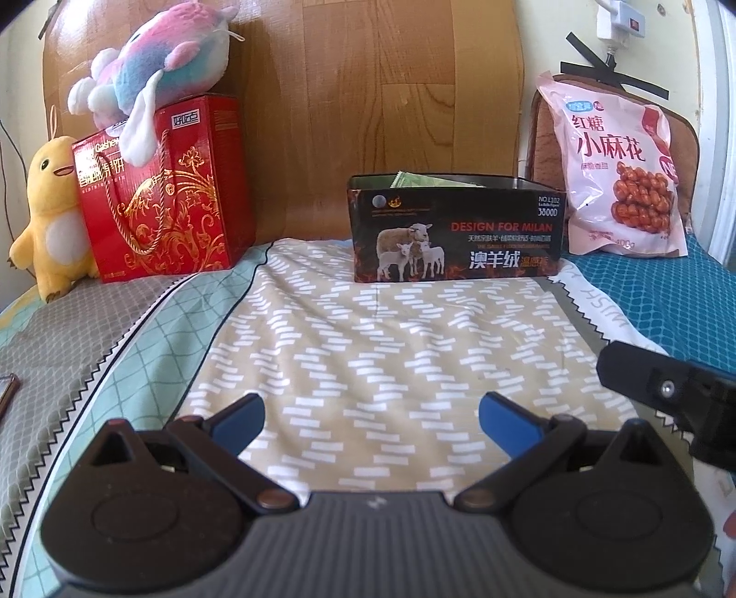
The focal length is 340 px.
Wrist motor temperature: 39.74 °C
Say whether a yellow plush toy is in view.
Yes, a yellow plush toy is sitting on the left.
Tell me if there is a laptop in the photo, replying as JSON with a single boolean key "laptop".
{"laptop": false}
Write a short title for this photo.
Toys and packages on patterned bedding
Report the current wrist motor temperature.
The wrist motor temperature is 39.74 °C.
Looking at this photo, what's the depth of the spot at pixel [393, 48], in m?
Approx. 0.313 m
